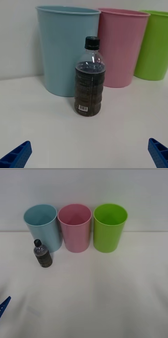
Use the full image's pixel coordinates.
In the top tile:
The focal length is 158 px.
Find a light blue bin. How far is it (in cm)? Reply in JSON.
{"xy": [65, 47], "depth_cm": 38.1}
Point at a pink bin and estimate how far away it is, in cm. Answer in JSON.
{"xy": [122, 45], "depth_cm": 45.0}
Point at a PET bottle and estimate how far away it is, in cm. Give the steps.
Position in the image: (89, 86)
Edge pixels: (88, 116), (92, 36)
Size in pixels = sqrt((92 - 88)**2 + (116 - 36)**2) = 80 px
Actual size ~ 18.6 cm
Depth = focal length * actual size / size in pixels = 158 * 18.6 / 80 = 36.7 cm
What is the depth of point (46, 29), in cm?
36.8
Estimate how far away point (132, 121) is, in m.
0.386
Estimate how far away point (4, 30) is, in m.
0.447
